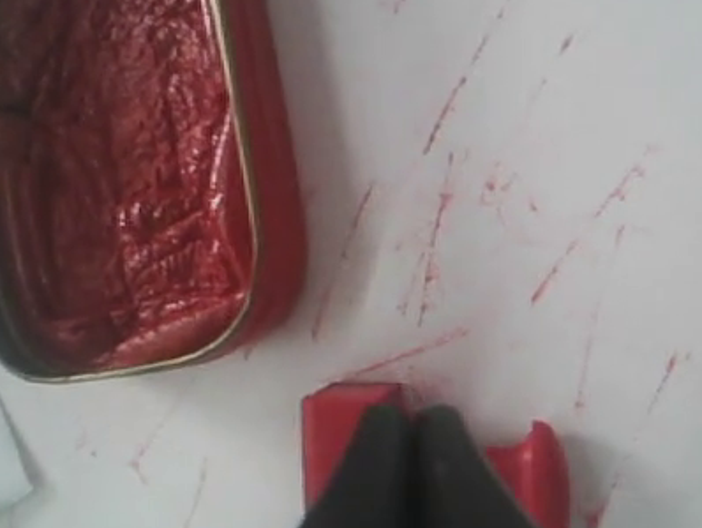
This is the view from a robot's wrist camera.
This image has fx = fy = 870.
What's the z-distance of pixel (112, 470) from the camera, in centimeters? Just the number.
22.6
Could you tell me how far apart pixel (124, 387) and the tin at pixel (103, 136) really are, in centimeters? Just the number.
6.3
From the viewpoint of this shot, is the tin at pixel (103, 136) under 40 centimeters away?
yes
